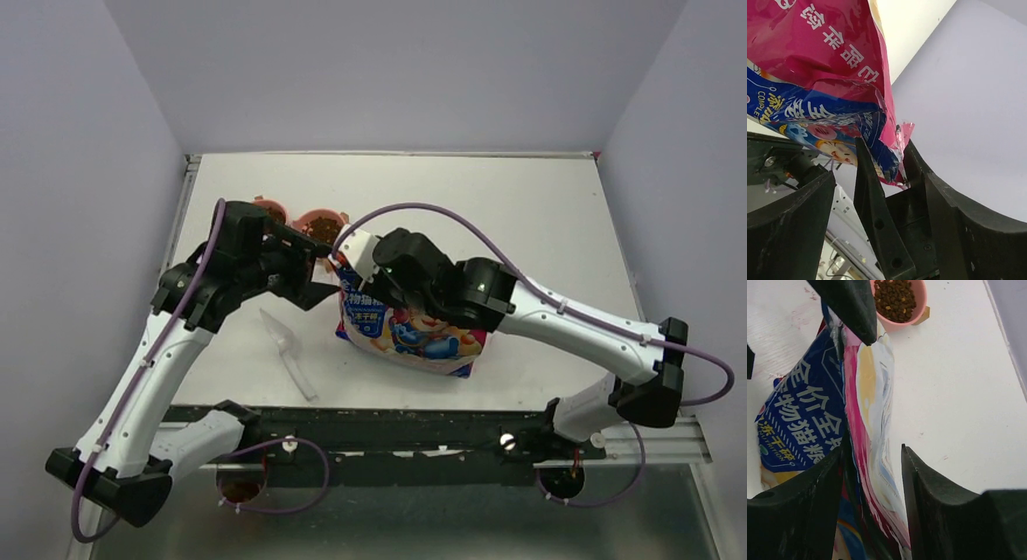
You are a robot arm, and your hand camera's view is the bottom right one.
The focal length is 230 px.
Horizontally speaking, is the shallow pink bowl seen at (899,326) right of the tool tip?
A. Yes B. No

A.

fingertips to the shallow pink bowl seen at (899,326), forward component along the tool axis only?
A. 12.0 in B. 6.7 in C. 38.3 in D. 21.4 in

A.

